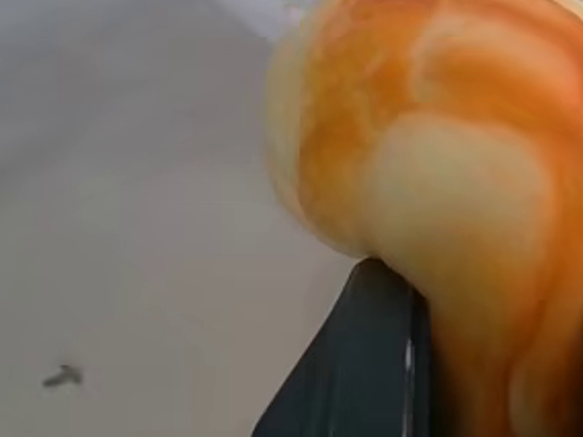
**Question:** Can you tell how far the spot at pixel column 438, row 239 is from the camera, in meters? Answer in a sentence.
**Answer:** Seen from the camera, the spot at pixel column 438, row 239 lies at a depth of 0.069 m.

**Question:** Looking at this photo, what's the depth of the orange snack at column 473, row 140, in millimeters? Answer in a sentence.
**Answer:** Measured from the camera, the orange snack at column 473, row 140 is 70 mm away.

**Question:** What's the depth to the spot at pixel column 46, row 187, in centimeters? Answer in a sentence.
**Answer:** From where the picture was taken, the spot at pixel column 46, row 187 is about 24.6 cm away.

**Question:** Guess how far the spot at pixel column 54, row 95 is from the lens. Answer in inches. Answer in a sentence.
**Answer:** In this image, the depth of the spot at pixel column 54, row 95 is roughly 10.9 in.

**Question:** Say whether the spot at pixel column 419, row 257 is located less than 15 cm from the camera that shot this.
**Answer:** yes

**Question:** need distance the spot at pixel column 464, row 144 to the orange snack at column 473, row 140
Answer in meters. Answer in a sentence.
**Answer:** Measured point to point, the spot at pixel column 464, row 144 and the orange snack at column 473, row 140 are 0.001 m apart.

